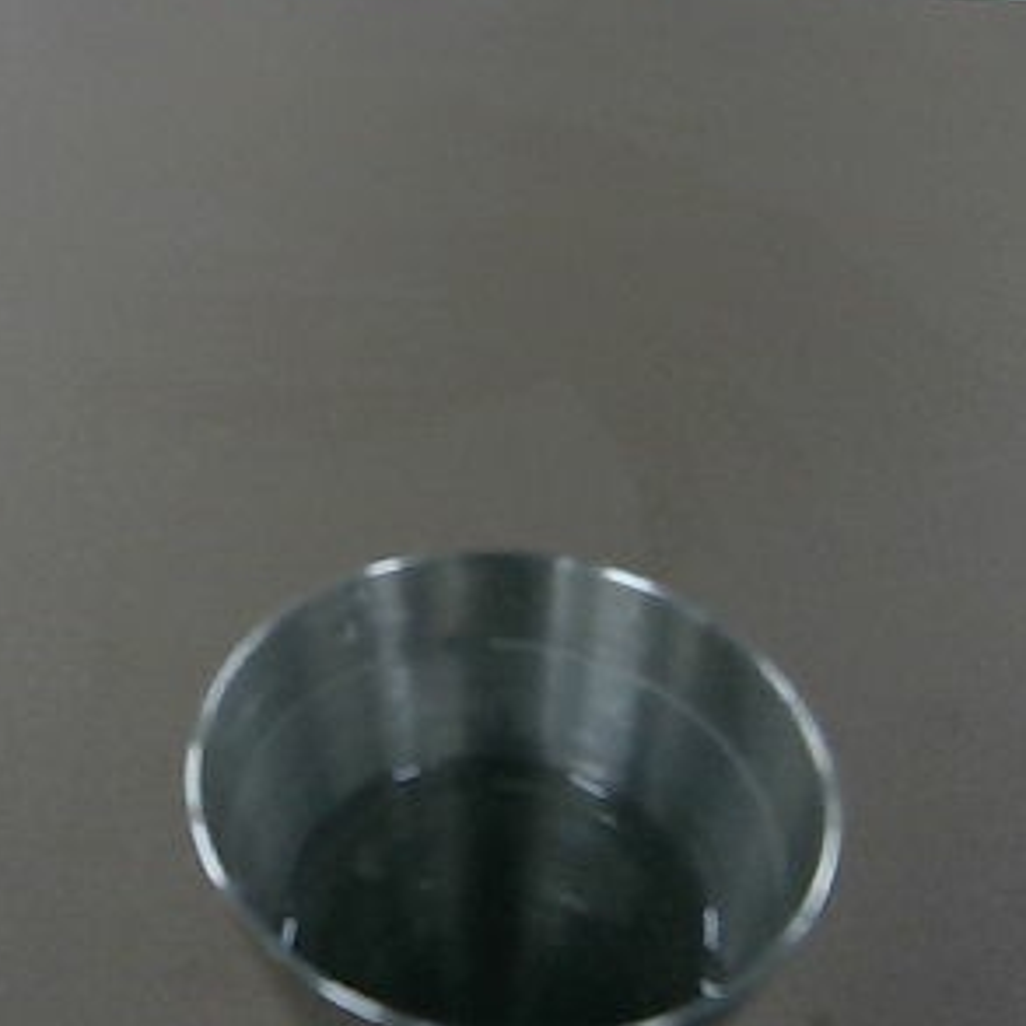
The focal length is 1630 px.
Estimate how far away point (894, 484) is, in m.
0.33
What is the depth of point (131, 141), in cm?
46.3
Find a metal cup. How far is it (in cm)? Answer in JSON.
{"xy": [516, 817], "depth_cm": 14.3}
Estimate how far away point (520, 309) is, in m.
0.38
